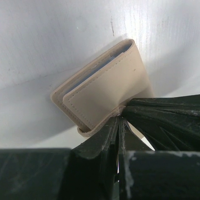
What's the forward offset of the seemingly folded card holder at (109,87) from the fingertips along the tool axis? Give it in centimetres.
Looks like 1.0 centimetres.

